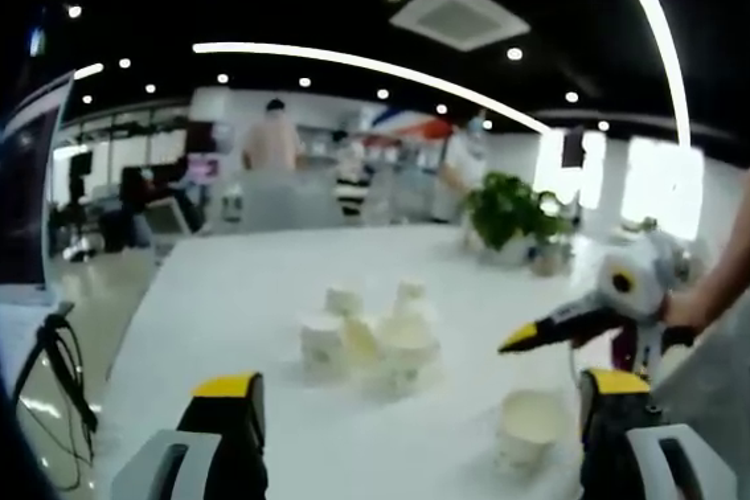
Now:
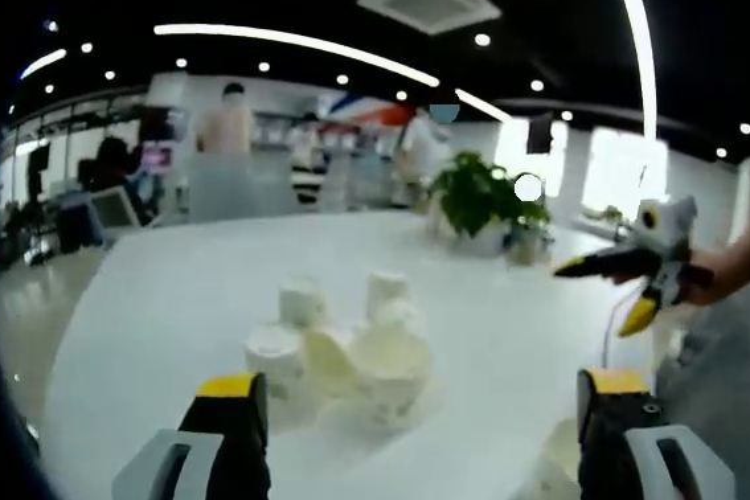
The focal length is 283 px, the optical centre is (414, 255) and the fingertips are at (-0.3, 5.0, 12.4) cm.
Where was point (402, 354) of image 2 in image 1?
[416, 337]
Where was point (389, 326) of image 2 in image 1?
[410, 317]
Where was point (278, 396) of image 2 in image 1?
[320, 360]
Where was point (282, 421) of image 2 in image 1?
[321, 379]
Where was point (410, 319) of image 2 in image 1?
[427, 313]
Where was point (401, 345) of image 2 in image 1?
[416, 331]
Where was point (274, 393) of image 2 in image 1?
[319, 357]
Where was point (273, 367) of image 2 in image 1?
[319, 339]
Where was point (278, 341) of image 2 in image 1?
[324, 322]
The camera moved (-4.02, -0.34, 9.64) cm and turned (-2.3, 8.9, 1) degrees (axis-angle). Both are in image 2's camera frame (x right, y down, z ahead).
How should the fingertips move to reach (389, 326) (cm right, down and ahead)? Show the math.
Same point in image 1: (410, 317)
Lens distortion: small
With the camera's turn undone = (410, 317) rotated by (2.3, -8.9, -1) degrees = (367, 306)
Shift in x = 367 - 389 = -22 px
Pixels from centre = 367 - 414 = -47 px
Depth = (focal length * move right - pixels from centre * move ahead) / shift = (283 * (-4.02) - (-47) * 9.64) / (-22) = (-1137.66 - (-453.08)) / (-22) = -684.58 / (-22) = 31.1 cm
Right of the camera: about -2.8 cm
Down from the camera: about 8.0 cm
From the fingertips = (right, down, depth) - fingertips = (-2.8, 8.0, 31.1) - (-0.3, 5.0, 12.4) = (-2.5, 3.0, 18.7) cm
If I closed now, would that point be between the fingertips? no
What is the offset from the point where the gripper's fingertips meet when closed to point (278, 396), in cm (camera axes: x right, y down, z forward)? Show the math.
Same point in image 1: (320, 360)
Lens distortion: too large to triangulate
Estimated depth: about 19.7 cm
Right of the camera: about -11.5 cm
Down from the camera: about 11.9 cm
From the fingertips = (right, down, depth) - fingertips = (-11.5, 11.9, 19.7) - (-0.3, 5.0, 12.4) = (-11.2, 6.9, 7.3) cm
If I closed now, would that point be between the fingertips? no
